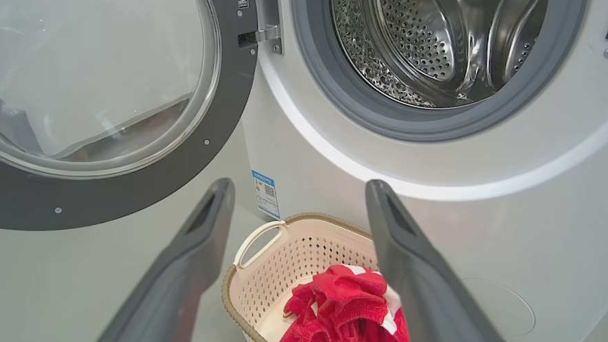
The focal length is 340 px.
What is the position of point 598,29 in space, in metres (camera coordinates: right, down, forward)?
(0.241, -0.116, 0.276)

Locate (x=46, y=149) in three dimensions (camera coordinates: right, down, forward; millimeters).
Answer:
(-245, -20, 304)

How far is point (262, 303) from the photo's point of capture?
0.543 metres

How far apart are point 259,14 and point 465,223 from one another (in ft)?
1.263

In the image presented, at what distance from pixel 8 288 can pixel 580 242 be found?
91.0 cm

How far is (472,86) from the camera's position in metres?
0.704

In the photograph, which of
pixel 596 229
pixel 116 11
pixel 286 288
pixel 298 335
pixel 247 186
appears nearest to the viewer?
pixel 116 11

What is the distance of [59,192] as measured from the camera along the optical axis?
0.359 m

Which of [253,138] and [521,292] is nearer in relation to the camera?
[521,292]

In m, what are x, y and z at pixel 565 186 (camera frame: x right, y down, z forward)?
(0.254, 0.015, 0.338)

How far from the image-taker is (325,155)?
1.719 ft

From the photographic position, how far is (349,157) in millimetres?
519

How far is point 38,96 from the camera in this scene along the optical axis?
0.289 meters

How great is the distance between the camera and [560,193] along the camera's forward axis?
345 millimetres

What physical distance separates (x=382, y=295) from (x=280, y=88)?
0.329m

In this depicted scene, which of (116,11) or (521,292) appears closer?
(116,11)

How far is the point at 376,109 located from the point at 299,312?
0.324m

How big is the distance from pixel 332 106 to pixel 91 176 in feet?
1.051

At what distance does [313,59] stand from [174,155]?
0.231 meters

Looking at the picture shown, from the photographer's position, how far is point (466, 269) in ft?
1.533

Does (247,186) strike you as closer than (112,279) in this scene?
No

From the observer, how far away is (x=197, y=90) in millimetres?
370

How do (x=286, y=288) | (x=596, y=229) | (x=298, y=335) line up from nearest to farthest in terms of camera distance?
(x=596, y=229) < (x=298, y=335) < (x=286, y=288)
